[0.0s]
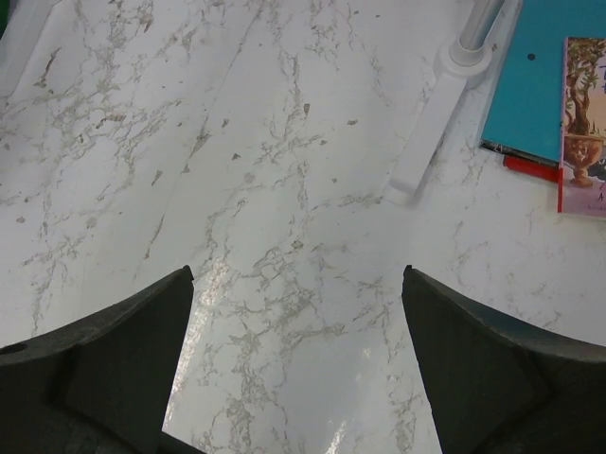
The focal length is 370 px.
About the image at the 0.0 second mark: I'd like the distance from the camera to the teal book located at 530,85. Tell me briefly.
Estimated at 39.1 cm.
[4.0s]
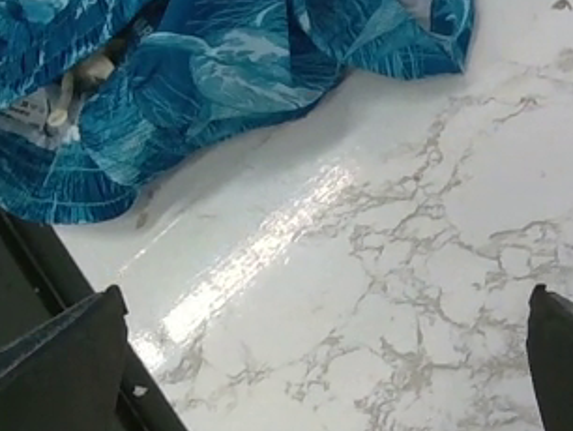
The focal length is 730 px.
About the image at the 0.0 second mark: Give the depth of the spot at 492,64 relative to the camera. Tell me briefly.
Looks like 42.1 cm.
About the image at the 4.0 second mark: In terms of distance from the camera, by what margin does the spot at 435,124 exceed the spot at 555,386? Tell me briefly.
by 25.9 cm
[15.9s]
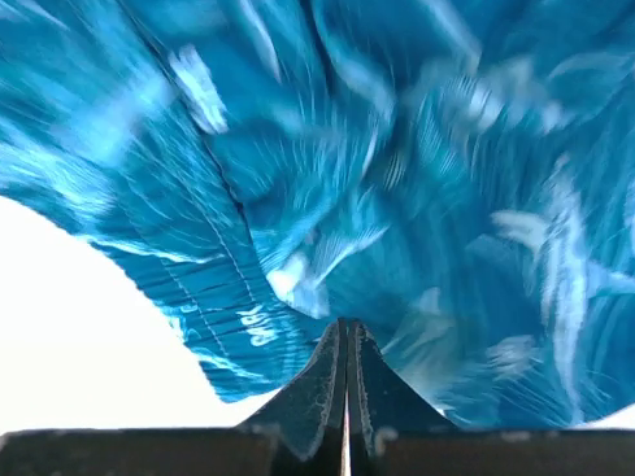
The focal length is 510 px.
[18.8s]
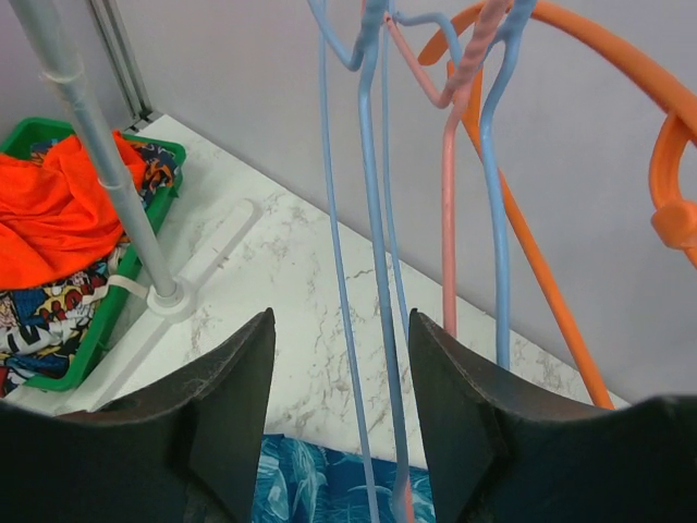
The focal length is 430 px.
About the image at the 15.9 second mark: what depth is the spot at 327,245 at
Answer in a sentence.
The depth is 18.1 cm.
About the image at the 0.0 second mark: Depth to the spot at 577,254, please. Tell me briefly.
36.9 cm from the camera.
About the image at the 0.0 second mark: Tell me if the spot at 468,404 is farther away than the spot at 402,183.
no
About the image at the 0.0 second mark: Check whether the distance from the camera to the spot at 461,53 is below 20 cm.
no
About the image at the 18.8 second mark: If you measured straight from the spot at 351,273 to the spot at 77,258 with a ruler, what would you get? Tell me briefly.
approx 35.0 cm
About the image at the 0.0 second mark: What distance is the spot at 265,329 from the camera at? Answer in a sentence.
It's about 38.5 cm away.
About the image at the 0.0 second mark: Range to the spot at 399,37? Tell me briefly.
Estimated at 44.4 cm.
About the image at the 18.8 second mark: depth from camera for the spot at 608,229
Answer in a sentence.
The camera is 42.6 cm from the spot at 608,229.
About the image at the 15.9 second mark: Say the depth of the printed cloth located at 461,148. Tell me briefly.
16.6 cm.
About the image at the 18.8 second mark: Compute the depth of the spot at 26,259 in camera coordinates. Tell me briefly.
About 47.0 cm.
